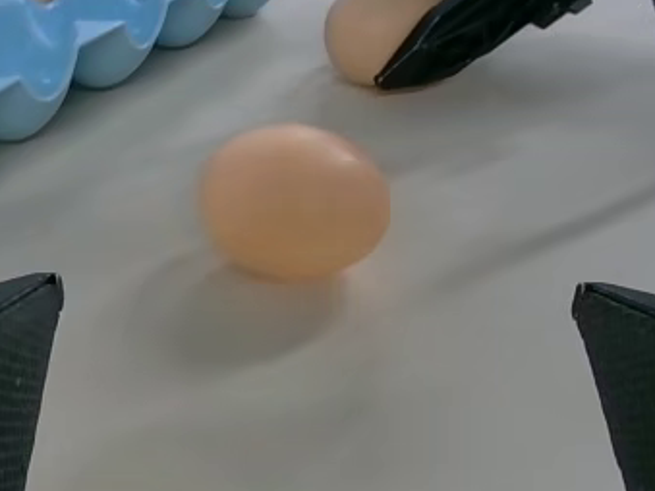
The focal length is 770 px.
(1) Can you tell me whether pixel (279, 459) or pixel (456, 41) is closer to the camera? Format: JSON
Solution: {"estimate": "pixel (279, 459)"}
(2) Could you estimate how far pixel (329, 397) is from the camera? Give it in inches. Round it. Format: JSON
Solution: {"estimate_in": 7}
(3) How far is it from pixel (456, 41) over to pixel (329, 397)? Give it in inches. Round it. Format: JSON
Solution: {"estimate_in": 6}
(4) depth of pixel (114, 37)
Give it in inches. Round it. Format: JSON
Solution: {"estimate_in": 10}
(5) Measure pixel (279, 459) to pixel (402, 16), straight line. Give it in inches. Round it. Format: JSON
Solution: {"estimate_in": 7}
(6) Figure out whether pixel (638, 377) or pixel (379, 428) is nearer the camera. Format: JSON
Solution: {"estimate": "pixel (638, 377)"}
